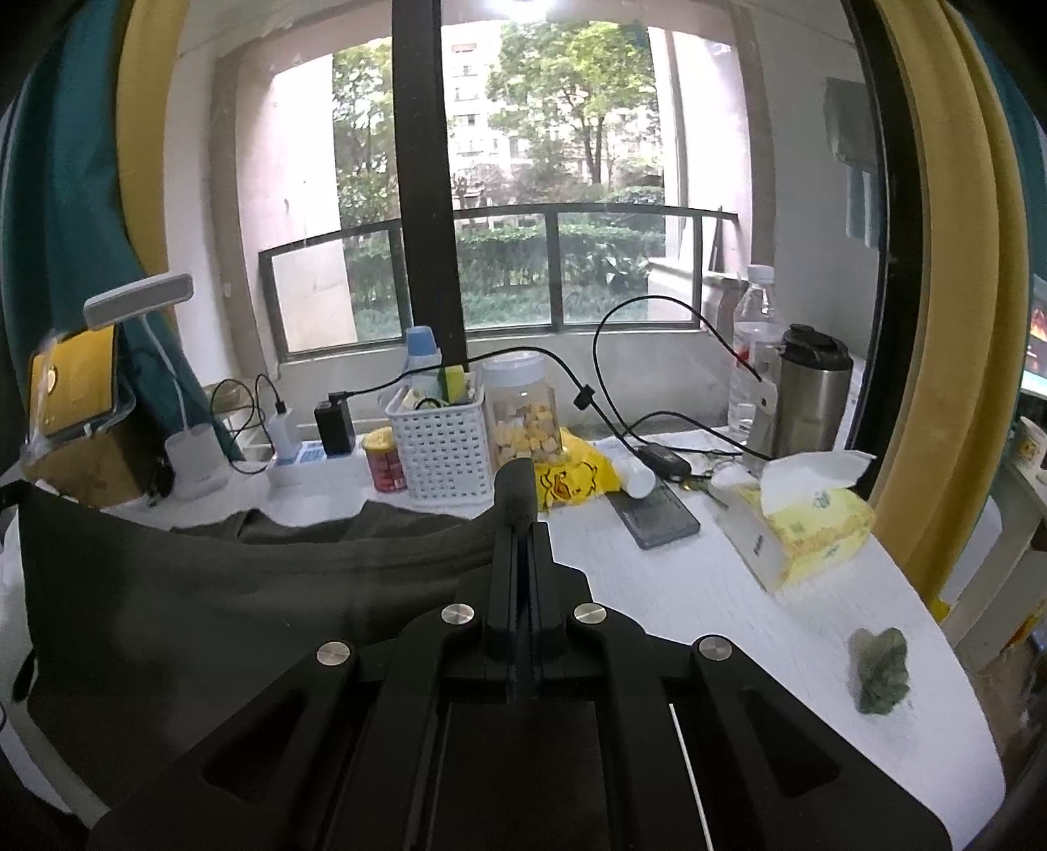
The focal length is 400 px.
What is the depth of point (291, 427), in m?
0.500
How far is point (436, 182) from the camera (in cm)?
42.6
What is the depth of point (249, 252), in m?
1.594
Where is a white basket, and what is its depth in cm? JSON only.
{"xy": [442, 444], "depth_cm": 40.0}
